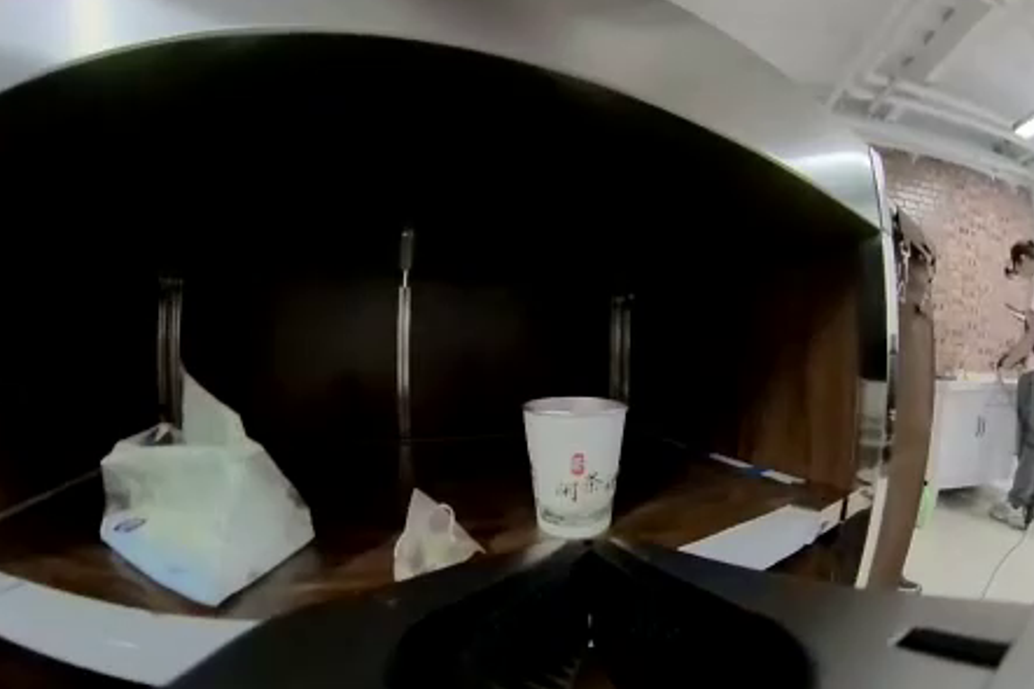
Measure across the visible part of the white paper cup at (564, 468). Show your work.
True size ≈ 5.3 cm
Opposite edges: (531, 468), (617, 468)
Size in the image = 617 − 531 = 86 px
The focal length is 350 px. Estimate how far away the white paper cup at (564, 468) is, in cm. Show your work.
Depth = focal length × true size / size in the image = 350 × 5.3 / 86 = 21.6 cm
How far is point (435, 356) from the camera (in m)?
0.468
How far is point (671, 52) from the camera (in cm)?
12.2
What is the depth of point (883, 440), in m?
0.224
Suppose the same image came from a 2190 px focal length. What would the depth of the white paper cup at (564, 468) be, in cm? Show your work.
Depth = focal length × true size / size in the image = 2190 × 5.3 / 86 = 135.0 cm
